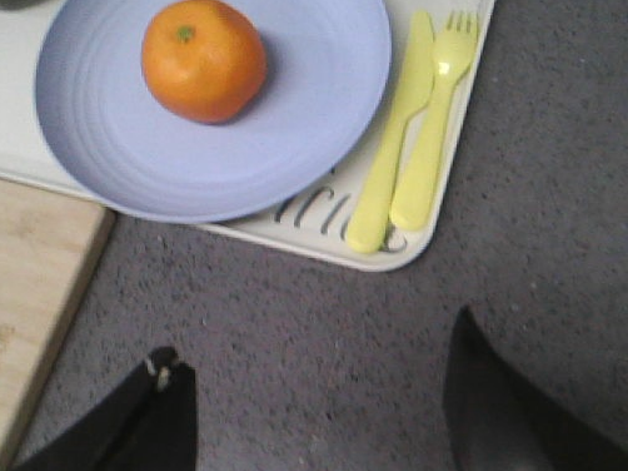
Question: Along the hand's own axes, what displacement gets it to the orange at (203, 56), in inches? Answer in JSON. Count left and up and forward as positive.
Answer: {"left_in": 2, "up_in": 1, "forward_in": 10}

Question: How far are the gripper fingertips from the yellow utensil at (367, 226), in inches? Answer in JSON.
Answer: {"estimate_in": 9}

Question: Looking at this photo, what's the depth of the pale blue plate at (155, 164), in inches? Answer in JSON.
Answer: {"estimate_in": 15}

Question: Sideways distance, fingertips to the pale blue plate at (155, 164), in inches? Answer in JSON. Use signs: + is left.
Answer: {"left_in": 4}

